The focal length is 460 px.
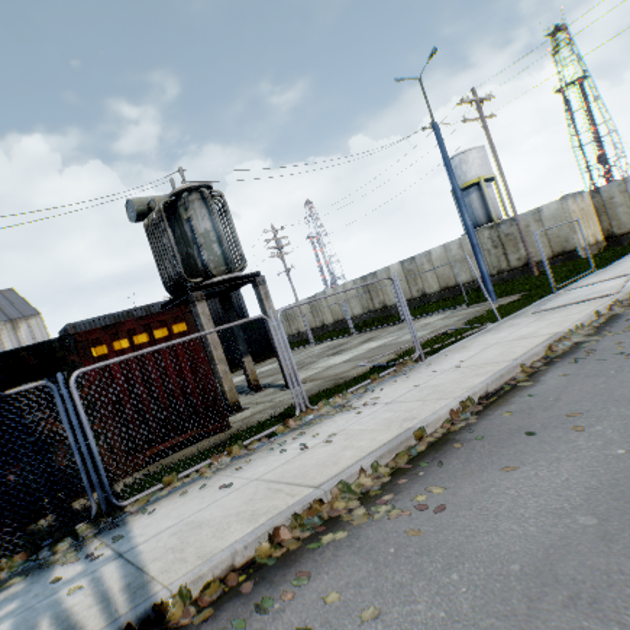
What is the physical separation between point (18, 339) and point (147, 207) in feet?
130

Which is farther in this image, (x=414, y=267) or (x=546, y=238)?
(x=414, y=267)

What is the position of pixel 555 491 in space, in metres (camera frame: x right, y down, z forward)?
(2.00, 1.50, 4.00)

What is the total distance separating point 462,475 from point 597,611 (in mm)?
2212

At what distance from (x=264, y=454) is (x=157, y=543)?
8.39ft

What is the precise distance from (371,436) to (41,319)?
5071cm

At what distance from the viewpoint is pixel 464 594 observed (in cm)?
306

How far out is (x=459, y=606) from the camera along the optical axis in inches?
117

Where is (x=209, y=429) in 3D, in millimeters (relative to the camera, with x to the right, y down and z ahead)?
(-2387, 2570, 10082)

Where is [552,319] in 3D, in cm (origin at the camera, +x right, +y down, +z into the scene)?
(548, 14, 1124)

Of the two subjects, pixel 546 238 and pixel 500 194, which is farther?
pixel 500 194

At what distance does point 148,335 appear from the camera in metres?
9.66

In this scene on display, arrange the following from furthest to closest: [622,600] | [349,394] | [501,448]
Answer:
[349,394] > [501,448] > [622,600]

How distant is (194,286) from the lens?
40.9 feet

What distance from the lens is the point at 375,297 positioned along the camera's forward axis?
36.4 m

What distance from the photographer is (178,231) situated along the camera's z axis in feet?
44.6

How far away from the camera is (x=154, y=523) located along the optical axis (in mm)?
5640

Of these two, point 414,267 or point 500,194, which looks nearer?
point 414,267

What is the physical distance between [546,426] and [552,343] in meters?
4.04

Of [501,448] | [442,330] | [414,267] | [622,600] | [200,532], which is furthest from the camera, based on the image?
[414,267]

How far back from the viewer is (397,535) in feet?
13.3

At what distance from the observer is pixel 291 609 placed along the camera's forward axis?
342cm

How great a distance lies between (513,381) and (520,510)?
414 centimetres
